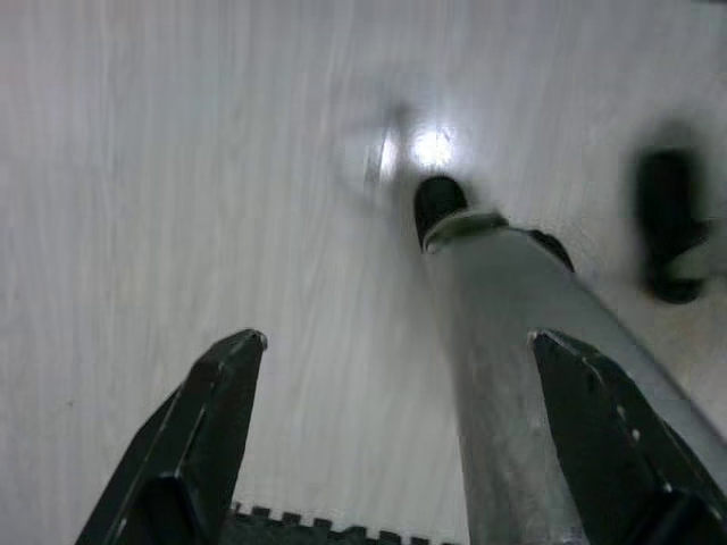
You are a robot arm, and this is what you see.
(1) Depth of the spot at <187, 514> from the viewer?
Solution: 7.1 cm
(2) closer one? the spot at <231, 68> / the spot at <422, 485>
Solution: The spot at <231, 68>
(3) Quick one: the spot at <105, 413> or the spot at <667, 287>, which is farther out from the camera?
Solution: The spot at <105, 413>
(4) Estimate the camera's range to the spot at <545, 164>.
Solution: 58.3 cm
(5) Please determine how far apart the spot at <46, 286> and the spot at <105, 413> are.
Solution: 22.4 cm
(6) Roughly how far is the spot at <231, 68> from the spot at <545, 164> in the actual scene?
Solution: 41.2 cm
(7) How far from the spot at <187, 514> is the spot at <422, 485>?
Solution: 73.0 cm
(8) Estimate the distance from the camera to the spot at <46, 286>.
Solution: 69.6 cm
